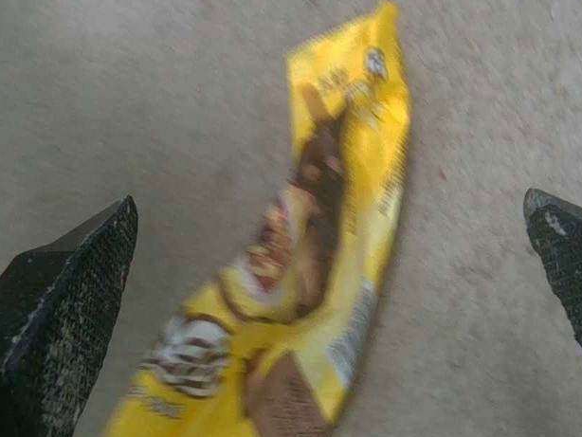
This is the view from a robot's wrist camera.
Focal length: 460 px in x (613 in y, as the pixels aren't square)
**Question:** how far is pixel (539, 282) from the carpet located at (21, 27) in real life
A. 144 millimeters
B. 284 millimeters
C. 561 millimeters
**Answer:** B

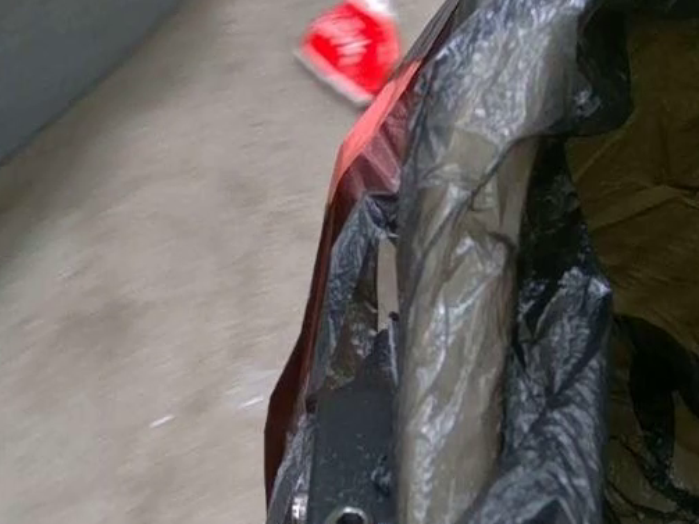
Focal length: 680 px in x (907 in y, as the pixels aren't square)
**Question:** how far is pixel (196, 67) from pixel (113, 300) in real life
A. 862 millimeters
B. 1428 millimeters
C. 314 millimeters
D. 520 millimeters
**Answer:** C

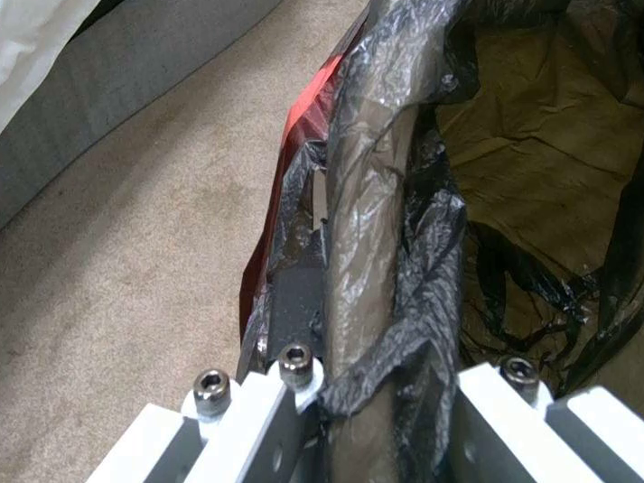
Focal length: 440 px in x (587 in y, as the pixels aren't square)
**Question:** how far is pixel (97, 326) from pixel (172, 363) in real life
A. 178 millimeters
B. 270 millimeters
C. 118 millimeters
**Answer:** C

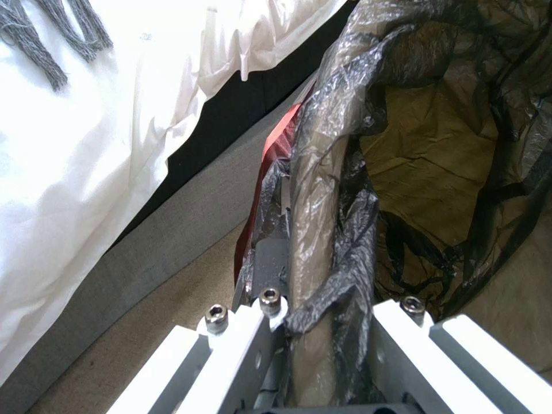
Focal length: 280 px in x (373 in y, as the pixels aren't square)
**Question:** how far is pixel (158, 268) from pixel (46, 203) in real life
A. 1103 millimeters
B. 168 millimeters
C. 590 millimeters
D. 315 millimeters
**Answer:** D

